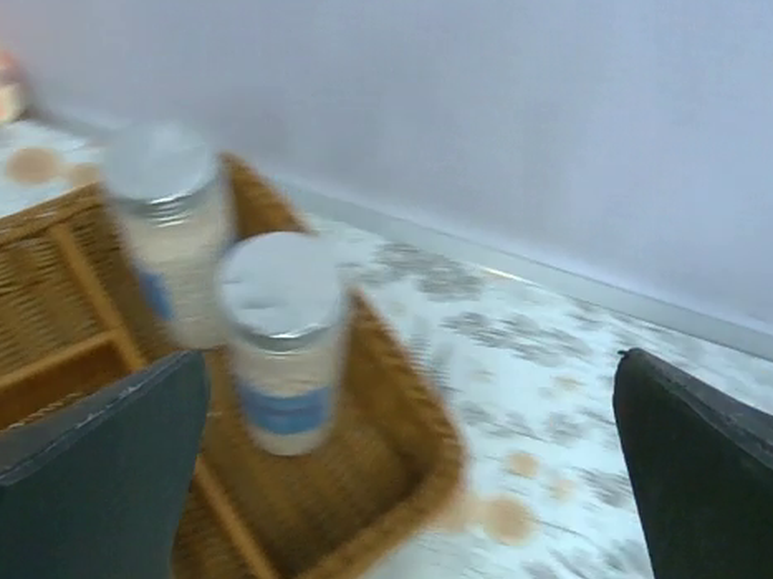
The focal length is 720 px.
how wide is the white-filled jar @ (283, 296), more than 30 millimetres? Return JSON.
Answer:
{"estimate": true}
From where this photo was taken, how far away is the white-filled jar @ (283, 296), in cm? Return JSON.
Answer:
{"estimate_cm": 31.7}
